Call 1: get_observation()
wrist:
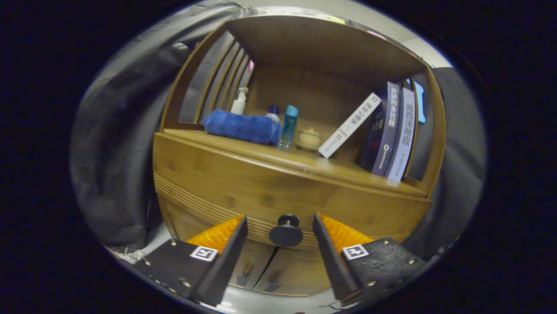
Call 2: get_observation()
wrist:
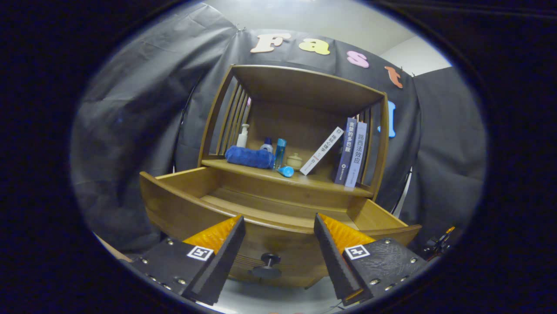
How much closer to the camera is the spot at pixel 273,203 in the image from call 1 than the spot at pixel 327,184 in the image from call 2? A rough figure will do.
0.26 m
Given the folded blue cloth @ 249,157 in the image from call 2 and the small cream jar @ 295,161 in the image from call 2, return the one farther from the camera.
the small cream jar
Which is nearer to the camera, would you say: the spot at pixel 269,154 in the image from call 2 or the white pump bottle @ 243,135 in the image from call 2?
the spot at pixel 269,154 in the image from call 2
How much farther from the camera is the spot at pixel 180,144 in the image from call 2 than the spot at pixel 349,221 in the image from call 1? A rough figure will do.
0.47 m
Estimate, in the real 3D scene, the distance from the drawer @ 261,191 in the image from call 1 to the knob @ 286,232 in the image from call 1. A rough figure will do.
approx. 0.06 m
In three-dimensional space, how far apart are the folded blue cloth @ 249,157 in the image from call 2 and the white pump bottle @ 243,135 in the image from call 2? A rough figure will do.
approx. 0.21 m
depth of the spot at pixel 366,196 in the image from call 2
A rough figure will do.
approx. 0.36 m
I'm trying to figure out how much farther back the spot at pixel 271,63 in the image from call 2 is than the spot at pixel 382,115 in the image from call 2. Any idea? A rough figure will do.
approx. 0.36 m
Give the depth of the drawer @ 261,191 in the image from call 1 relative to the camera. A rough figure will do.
approx. 0.16 m
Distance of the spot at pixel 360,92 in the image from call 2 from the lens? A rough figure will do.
approx. 0.40 m
